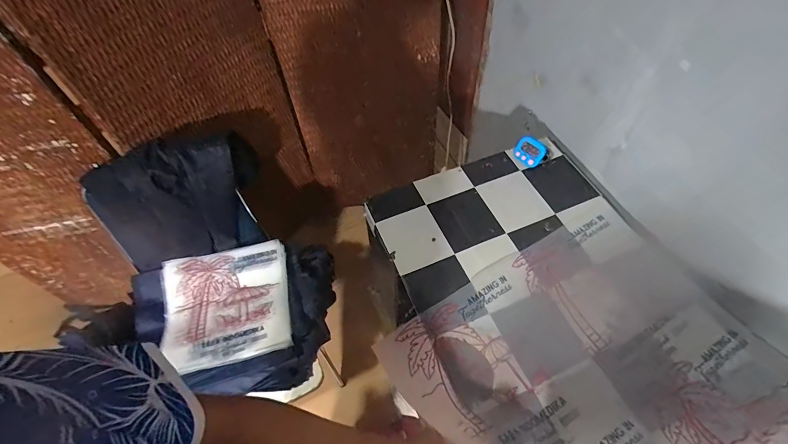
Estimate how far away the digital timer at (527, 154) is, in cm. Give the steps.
Edge pixels: (518, 141), (542, 161)
True size ~ 7.5 cm
Size in the image = sqrt((542 - 518)**2 + (161 - 141)**2) = 31 px
Focal length ~ 380 px
Distance from the camera = focal length * true size / size in the image = 380 * 7.5 / 31 = 91.9 cm
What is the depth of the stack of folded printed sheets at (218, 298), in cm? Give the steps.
Edge pixels: (278, 239), (180, 374)
True size ~ 43.4 cm
Size in the image = sqrt((278 - 180)**2 + (374 - 239)**2) = 167 px
Distance from the camera = focal length * true size / size in the image = 380 * 43.4 / 167 = 98.8 cm
